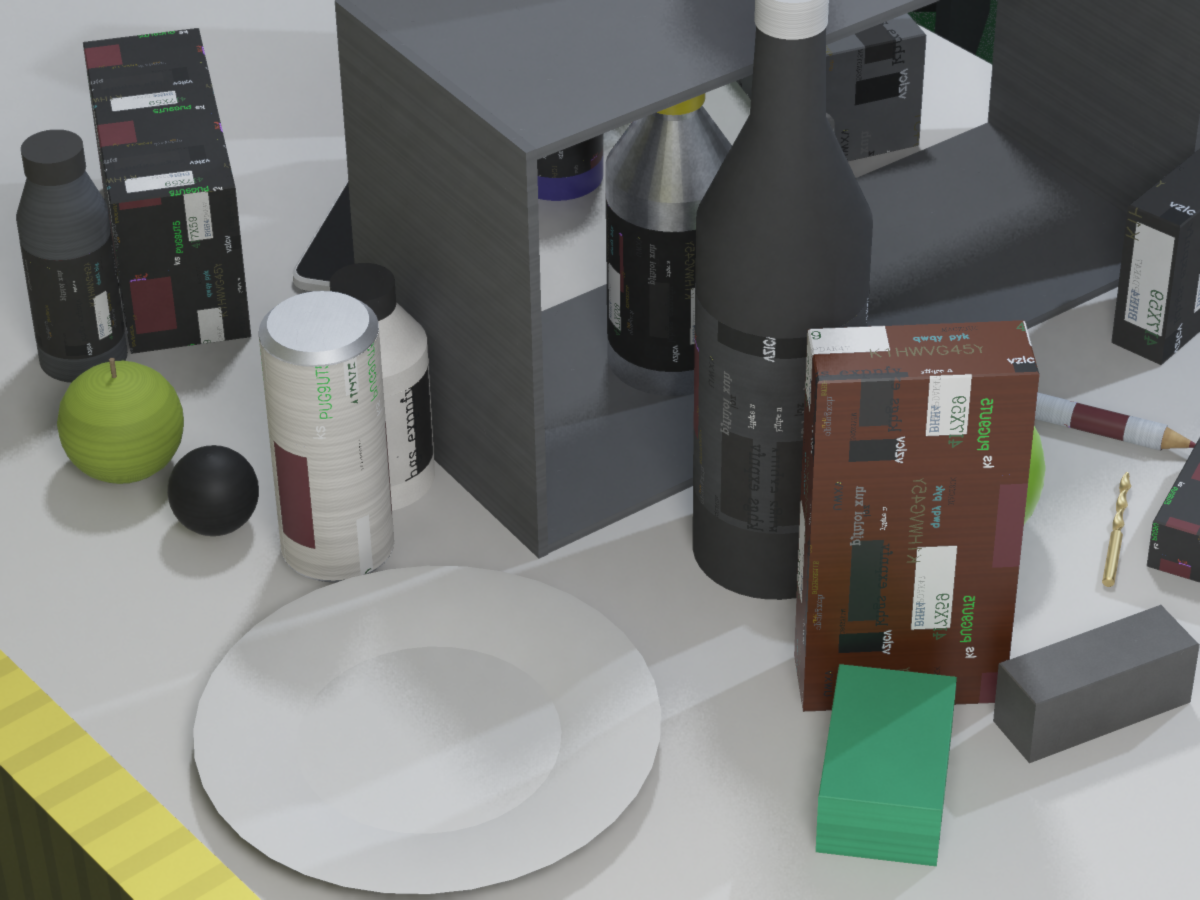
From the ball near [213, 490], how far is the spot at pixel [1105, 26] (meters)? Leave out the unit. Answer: 0.53
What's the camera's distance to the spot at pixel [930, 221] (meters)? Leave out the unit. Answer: 1.59
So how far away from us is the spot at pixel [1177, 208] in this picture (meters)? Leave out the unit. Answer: 1.45
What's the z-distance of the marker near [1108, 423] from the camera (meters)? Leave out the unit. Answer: 1.44
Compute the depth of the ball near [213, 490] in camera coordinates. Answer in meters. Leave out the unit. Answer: 1.37
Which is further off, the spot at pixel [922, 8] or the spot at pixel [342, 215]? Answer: spot at pixel [922, 8]
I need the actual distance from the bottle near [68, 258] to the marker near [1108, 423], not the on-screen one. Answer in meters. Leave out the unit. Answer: 0.51
